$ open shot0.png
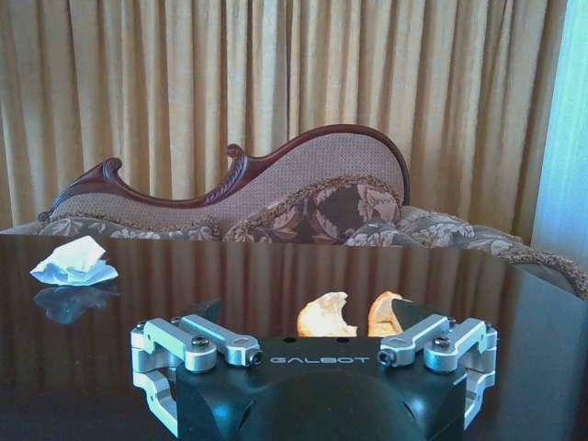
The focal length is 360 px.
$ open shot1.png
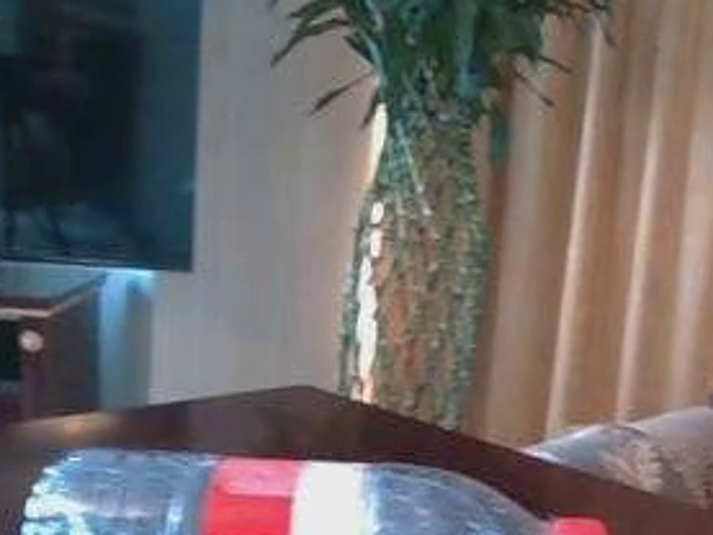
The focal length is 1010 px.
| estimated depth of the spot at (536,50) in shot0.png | 7 ft |
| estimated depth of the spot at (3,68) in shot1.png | 8 ft |
